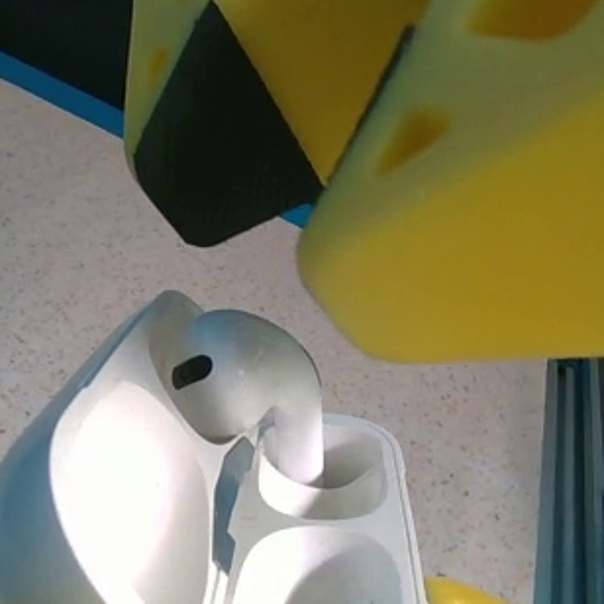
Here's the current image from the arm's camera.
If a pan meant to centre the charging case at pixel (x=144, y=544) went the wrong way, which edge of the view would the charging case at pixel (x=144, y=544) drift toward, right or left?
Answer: left
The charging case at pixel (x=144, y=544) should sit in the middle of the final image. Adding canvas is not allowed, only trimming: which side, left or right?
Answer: right
